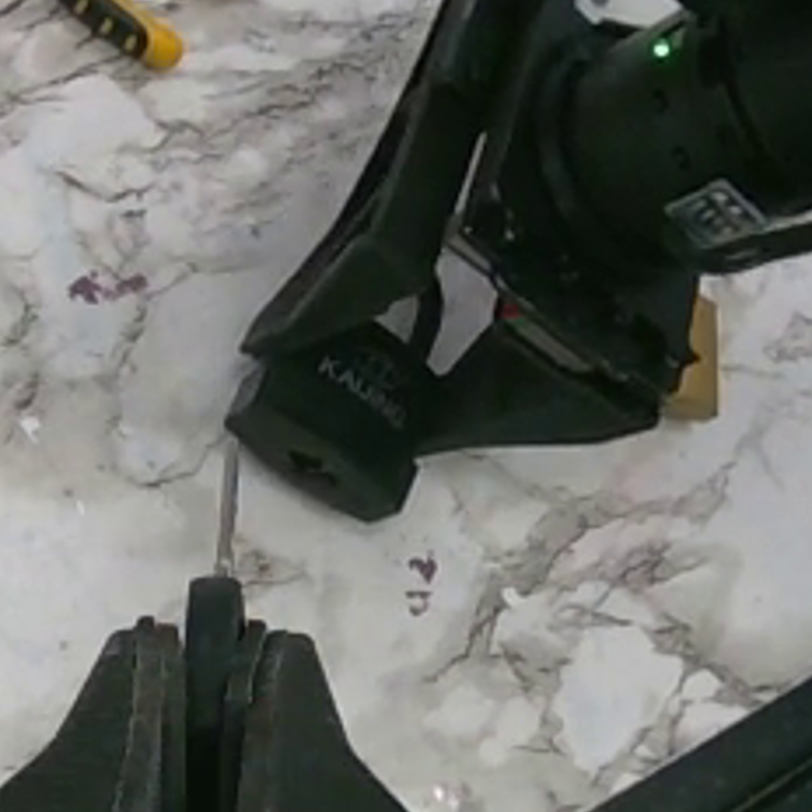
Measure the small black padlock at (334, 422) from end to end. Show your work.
Actual span: about 5.1 cm
Edge pixels: (302, 487), (380, 331)
Span in the image = sqrt((380 - 302)^2 + (487 - 331)^2) = 174 px
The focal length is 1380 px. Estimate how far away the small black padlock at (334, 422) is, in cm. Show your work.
Depth = focal length * actual span / span in the image = 1380 * 5.1 / 174 = 40.4 cm
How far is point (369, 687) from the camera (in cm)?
41.6
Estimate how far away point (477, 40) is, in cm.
35.2
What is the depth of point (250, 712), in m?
0.115
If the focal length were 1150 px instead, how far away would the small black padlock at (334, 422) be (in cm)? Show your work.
Depth = focal length * actual span / span in the image = 1150 * 5.1 / 174 = 33.7 cm
